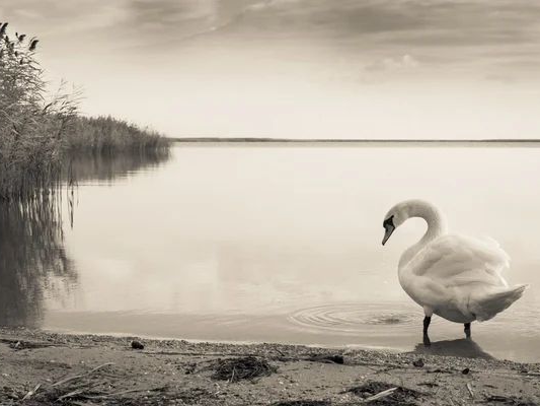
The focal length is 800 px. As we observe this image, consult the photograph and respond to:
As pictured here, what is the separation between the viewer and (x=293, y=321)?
835cm

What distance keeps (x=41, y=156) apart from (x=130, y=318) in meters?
11.8

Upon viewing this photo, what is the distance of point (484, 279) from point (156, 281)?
483cm

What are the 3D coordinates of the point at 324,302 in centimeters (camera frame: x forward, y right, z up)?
(923, 63, -115)

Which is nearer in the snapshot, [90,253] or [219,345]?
[219,345]

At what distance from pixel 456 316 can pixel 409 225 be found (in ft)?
30.3

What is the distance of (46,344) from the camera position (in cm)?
632

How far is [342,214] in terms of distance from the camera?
64.0 feet

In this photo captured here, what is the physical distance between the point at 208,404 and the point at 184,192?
70.8 ft

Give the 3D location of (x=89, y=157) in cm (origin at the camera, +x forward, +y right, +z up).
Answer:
(4820, -1085, 271)

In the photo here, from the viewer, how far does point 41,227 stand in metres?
16.1

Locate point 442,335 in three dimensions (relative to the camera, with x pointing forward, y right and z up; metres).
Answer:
(7.86, 1.69, -1.30)

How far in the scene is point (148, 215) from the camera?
63.3 feet

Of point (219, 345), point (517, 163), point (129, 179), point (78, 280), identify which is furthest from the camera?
point (517, 163)

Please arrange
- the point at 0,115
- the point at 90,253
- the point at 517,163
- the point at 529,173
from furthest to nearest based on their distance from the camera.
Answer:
the point at 517,163 → the point at 529,173 → the point at 0,115 → the point at 90,253

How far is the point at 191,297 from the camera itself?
9.50 metres

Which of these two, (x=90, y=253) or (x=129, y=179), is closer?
(x=90, y=253)

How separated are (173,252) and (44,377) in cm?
795

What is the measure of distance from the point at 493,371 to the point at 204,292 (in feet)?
15.5

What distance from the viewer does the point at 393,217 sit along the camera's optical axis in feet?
29.6

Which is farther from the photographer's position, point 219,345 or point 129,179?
point 129,179

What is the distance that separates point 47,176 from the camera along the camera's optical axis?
766 inches

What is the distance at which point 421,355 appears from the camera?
21.8 ft
